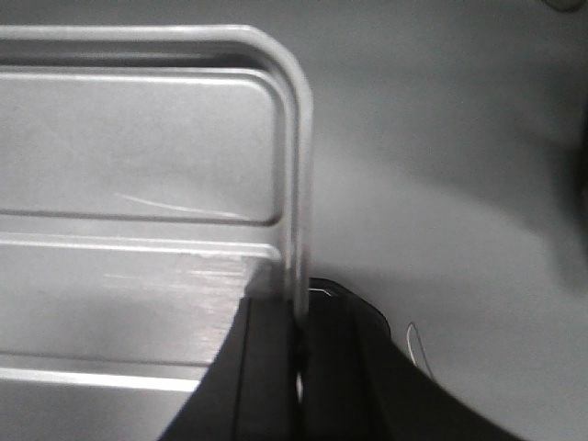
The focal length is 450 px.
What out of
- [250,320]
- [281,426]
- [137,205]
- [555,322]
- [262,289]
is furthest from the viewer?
[555,322]

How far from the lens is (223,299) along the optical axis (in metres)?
0.15

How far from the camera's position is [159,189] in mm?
123

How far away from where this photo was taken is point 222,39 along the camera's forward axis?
0.332 feet

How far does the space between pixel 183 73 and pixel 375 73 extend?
914mm

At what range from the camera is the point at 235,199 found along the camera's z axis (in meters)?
0.12

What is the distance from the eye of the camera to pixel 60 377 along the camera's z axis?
16.0 centimetres

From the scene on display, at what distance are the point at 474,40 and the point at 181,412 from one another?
1.06 m

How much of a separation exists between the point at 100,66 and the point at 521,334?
102.0cm

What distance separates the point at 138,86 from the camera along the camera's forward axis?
0.11 m

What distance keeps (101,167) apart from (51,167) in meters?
0.04

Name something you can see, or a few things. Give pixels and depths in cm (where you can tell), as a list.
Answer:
- tray (139, 148): 11.9 cm
- thin wire (415, 344)

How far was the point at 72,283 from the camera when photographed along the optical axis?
0.16 meters

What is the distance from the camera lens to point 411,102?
0.96 metres

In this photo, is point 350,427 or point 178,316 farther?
point 178,316

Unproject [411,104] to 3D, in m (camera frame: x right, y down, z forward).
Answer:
(0.247, -0.214, 0.961)

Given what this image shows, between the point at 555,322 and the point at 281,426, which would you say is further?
the point at 555,322

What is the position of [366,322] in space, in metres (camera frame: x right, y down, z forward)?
(0.015, 0.024, 0.094)
